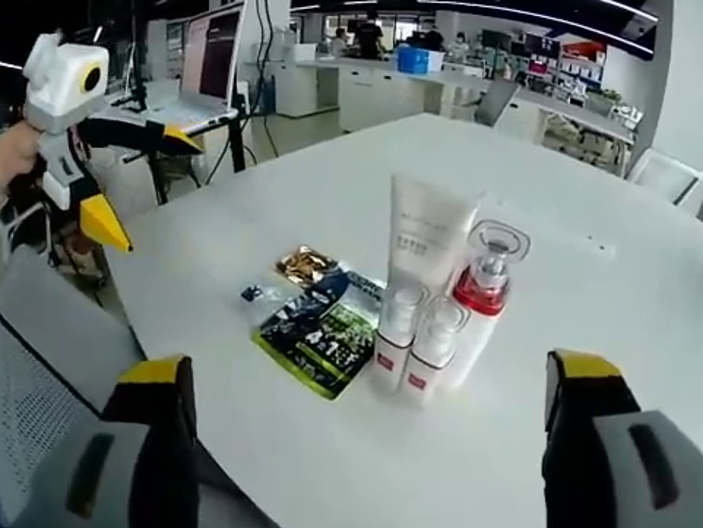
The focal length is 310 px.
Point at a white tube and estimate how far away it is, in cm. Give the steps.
Location: (433, 220)
Edge pixels: (390, 229), (467, 247)
Apparent size = √((467 - 390)² + (247 - 229)²) = 79 px
Real size ≈ 5.4 cm
Distance from the camera = focal length · real size / apparent size = 310 · 5.4 / 79 = 21.2 cm
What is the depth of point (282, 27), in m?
3.505
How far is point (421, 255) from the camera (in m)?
0.205
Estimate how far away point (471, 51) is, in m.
4.864
